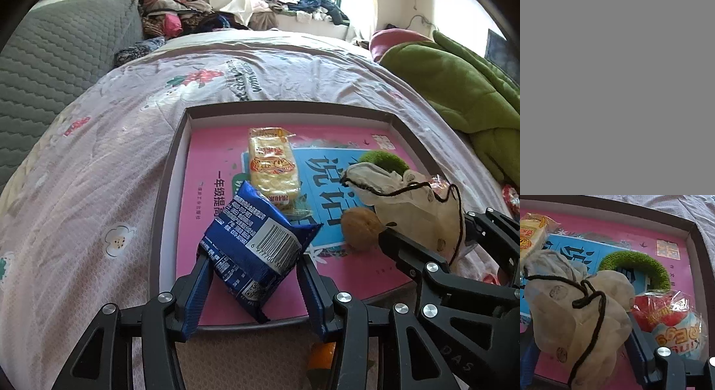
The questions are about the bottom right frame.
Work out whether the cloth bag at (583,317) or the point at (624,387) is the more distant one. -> point at (624,387)
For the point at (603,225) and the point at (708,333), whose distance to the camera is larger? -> point at (603,225)
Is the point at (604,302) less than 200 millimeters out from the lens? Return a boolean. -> true
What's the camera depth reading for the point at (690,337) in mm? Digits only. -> 112
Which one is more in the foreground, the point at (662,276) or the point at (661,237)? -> point at (662,276)
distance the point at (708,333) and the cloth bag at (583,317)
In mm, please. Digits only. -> 130
